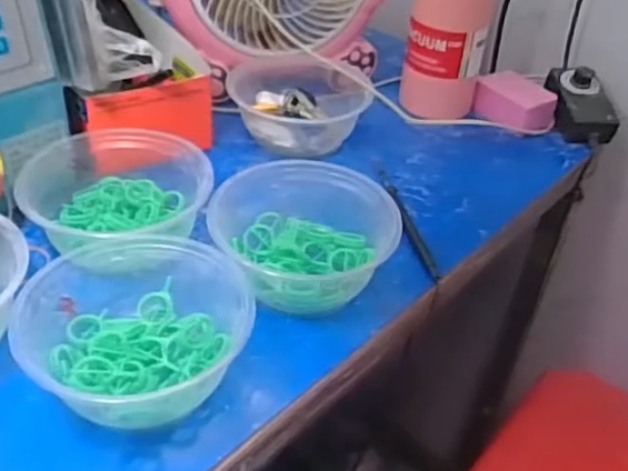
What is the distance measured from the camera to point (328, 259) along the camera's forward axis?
53.5 cm

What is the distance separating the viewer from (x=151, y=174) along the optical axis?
613 millimetres

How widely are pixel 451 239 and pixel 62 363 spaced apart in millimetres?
316

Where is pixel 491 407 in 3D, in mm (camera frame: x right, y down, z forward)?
(279, 268, 1103)

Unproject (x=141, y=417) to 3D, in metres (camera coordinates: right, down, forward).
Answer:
(-0.099, 0.105, 0.414)

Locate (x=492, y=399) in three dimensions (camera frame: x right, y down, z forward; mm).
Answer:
(279, 255, 1096)

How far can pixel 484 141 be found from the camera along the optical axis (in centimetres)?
72.6

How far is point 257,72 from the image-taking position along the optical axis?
71.7cm

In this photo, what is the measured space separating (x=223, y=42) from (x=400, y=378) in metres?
0.62

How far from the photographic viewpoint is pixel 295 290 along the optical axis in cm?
49.4

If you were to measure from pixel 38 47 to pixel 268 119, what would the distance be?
0.709 feet

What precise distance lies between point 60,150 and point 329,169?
0.697ft

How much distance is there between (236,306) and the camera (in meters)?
0.44

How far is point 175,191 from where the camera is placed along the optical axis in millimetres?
581

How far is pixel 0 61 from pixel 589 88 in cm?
56.3

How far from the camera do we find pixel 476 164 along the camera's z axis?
69.5 centimetres

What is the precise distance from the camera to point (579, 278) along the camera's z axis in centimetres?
95.2
